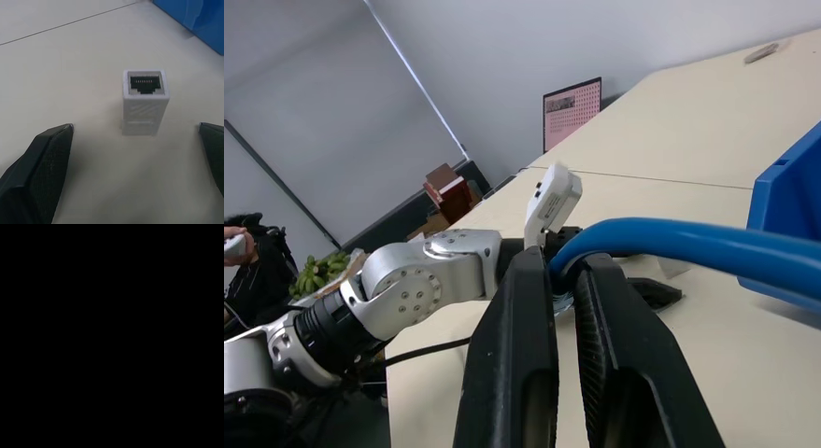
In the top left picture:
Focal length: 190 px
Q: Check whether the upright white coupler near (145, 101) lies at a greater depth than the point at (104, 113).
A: no
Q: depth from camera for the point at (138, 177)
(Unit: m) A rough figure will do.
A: 0.09 m
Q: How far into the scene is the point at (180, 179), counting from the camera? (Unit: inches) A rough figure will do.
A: 3 in
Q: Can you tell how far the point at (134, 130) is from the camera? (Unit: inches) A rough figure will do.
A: 4 in
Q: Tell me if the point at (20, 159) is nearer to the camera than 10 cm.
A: yes
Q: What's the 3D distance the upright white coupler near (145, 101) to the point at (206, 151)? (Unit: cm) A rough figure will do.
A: 4 cm
